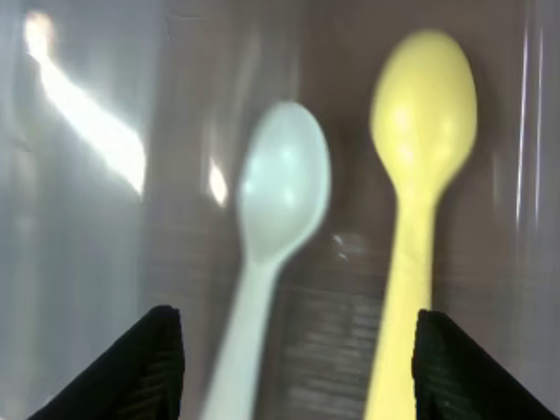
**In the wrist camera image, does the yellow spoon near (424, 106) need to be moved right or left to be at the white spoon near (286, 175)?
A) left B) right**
A

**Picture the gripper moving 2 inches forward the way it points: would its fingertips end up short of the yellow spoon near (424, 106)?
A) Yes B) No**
A

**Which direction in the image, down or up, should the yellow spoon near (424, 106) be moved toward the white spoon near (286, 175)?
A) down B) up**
A

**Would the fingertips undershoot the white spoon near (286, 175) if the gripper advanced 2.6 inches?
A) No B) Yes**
B

